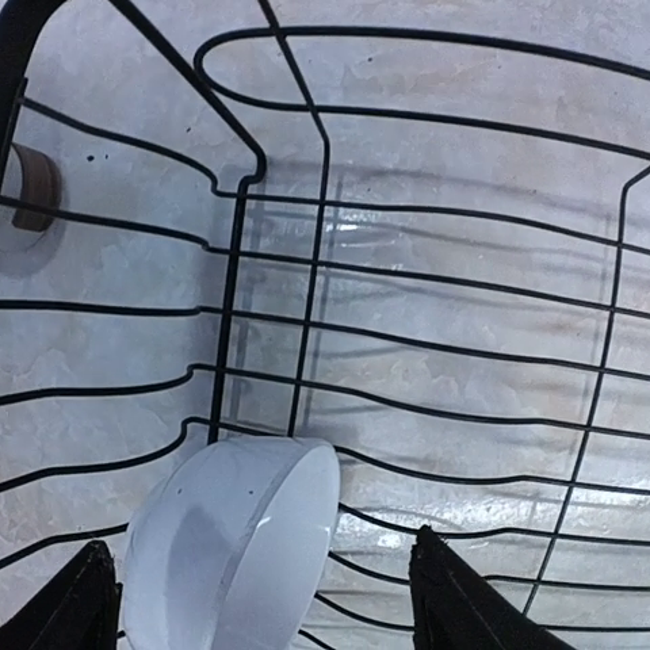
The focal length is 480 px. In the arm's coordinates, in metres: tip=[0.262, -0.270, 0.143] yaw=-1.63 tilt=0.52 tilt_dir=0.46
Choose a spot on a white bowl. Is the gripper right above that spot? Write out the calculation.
White bowl: pixel (229, 542)
Where the gripper would land: (337, 426)
Offset right in the image ≈ -0.016 m
Offset up in the image ≈ -0.009 m
Image right, in the arm's axes = (cos(yaw), sin(yaw)) = (cos(-1.63), sin(-1.63)) = (-0.059, -0.998)
Image up, in the arm's axes = (-sin(yaw), cos(yaw)) = (0.998, -0.059)
Move = offset right × image right + offset up × image up = -0.016 × (-0.059, -0.998) + (-0.009) × (0.998, -0.059) = (-0.008, 0.016) m
Target = tip + move = (0.262, -0.270) + (-0.008, 0.016) = (0.254, -0.254) m
Distance to move = √((-0.008)² + 0.016²) = 0.018 m
Lined up (within 0.02 m)? 0.018 < 0.02, so yes
